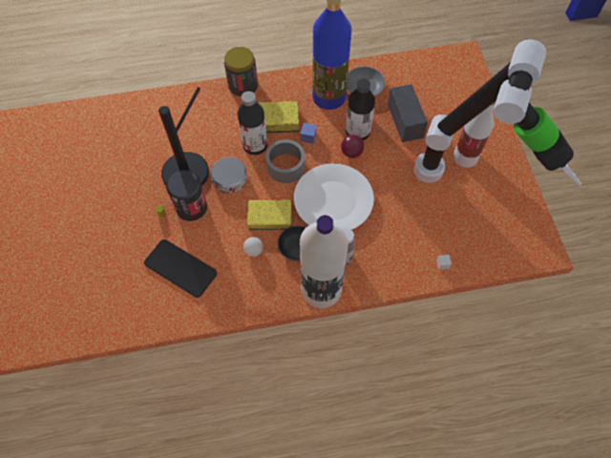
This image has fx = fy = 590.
the block at column 308, row 133 distance from viewpoint ... 1.4 metres
the bottle at column 360, row 110 distance from viewpoint ... 1.4 metres
shallower of the spot at pixel column 161, row 262 and the spot at pixel column 274, row 100 ... The spot at pixel column 161, row 262
